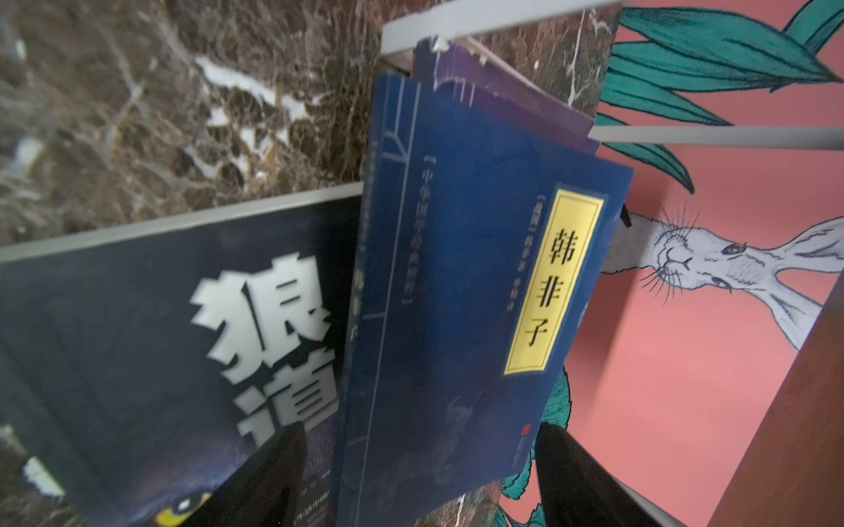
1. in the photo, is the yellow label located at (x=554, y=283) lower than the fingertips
No.
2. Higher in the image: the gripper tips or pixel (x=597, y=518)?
In the image, the gripper tips appear higher than pixel (x=597, y=518).
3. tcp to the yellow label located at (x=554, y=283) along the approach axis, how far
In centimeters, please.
About 7.1 cm.
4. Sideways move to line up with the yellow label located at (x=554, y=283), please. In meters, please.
About 0.072 m right.
